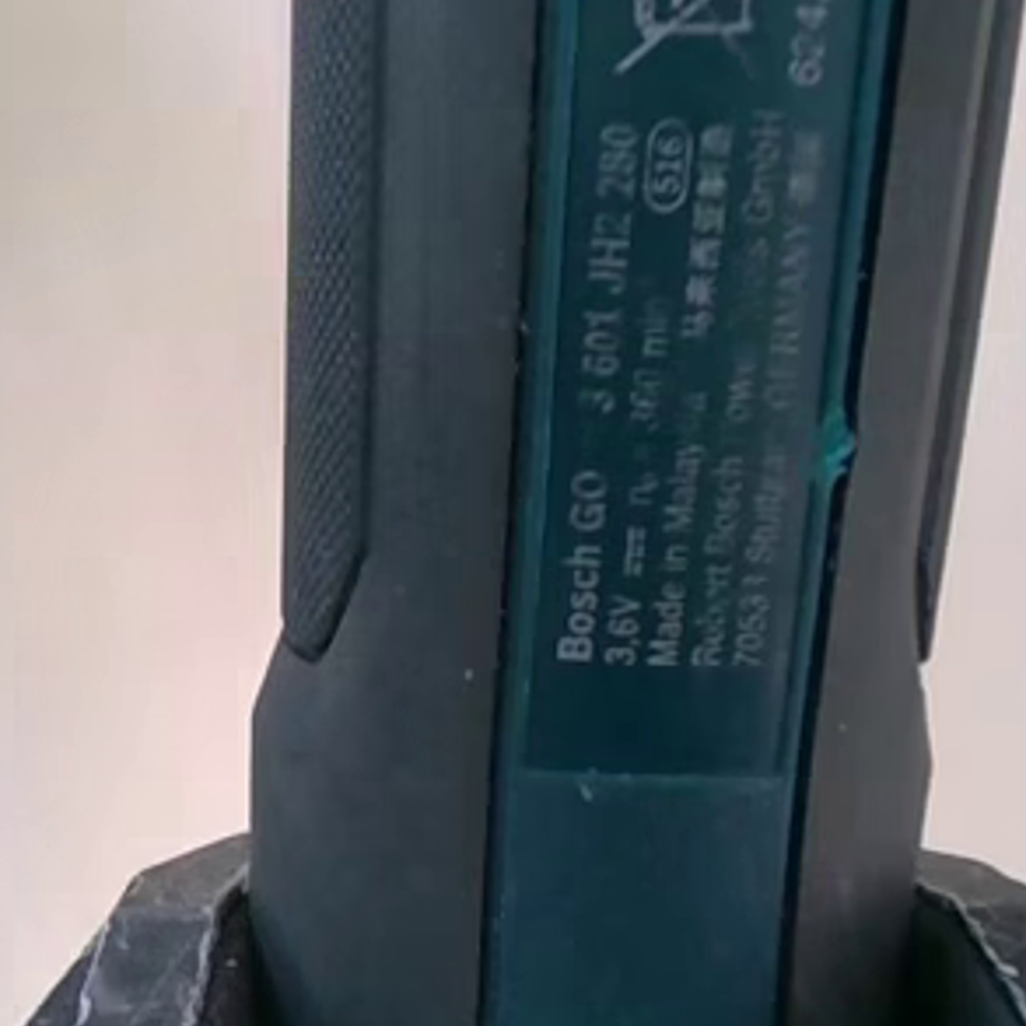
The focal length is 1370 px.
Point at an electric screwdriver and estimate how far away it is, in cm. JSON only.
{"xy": [646, 148], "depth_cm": 5.7}
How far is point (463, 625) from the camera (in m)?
0.06
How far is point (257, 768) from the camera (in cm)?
7.3
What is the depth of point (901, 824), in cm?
7.1
